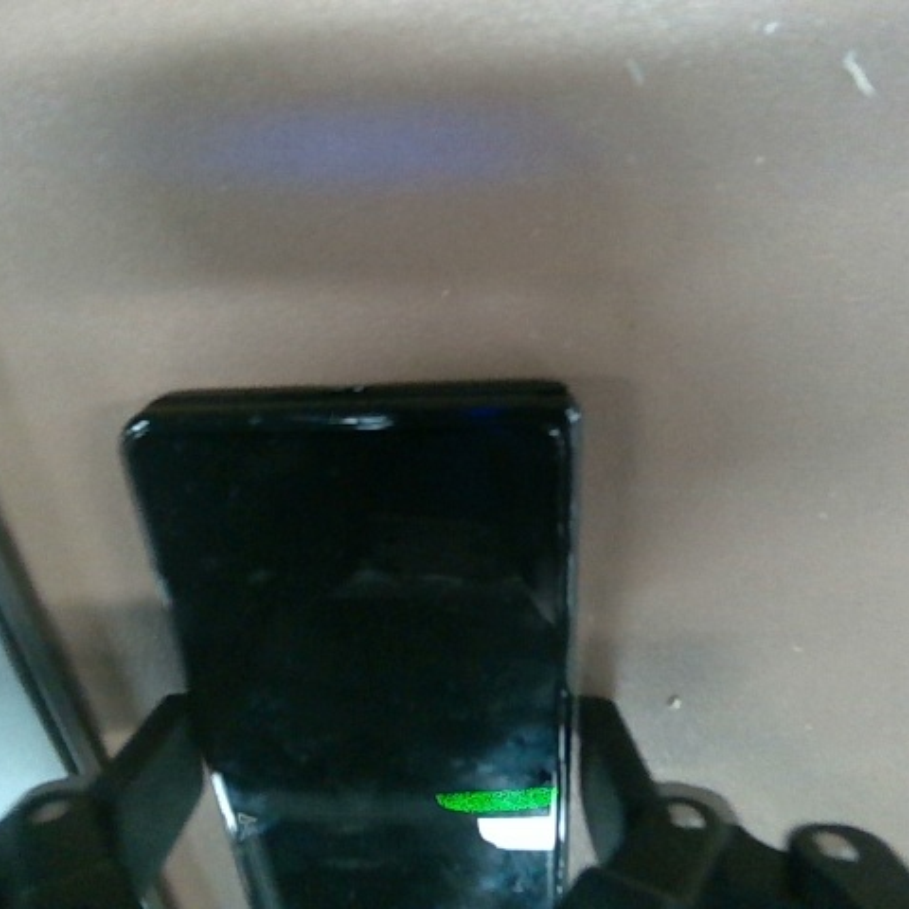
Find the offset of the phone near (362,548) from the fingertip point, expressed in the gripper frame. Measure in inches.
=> left 0.1 / up 2.0 / back 1.6
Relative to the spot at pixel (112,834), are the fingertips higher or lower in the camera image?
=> higher
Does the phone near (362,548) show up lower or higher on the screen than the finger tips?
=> higher
